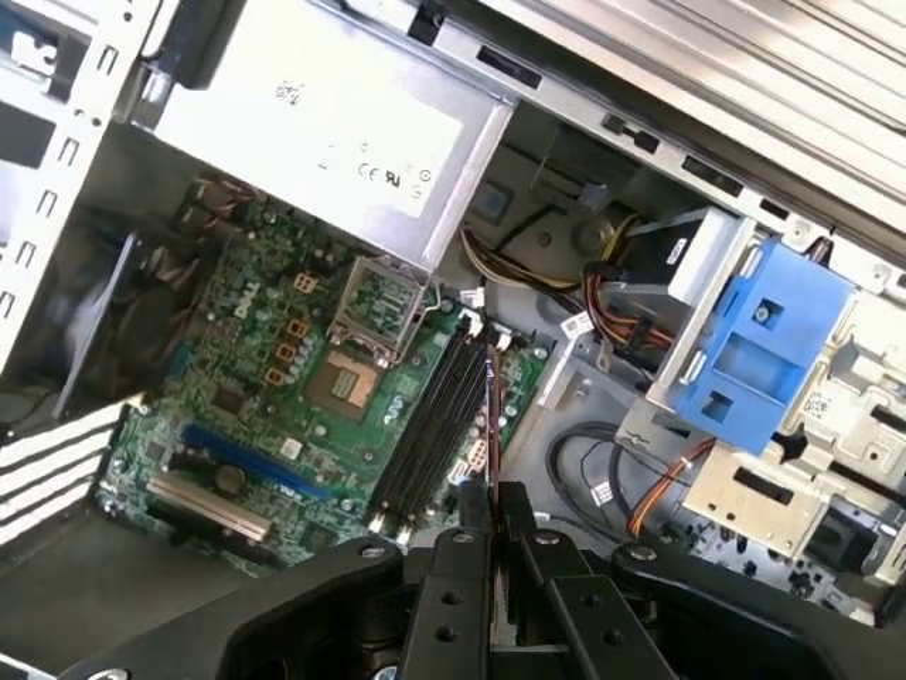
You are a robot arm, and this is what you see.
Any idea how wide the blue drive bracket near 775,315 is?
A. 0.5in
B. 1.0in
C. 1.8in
C

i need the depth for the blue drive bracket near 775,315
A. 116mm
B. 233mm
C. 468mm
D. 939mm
B

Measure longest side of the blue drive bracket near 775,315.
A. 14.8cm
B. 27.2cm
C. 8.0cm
C

